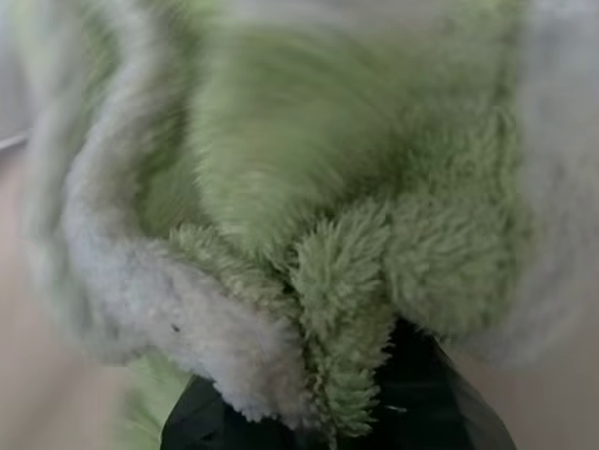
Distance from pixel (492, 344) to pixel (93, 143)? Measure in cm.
5.8

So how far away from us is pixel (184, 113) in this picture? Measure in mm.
73

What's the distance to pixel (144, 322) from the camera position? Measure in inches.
2.4

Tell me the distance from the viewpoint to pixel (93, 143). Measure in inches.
2.9

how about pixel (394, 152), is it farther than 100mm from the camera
No

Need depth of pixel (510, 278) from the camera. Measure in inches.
2.5

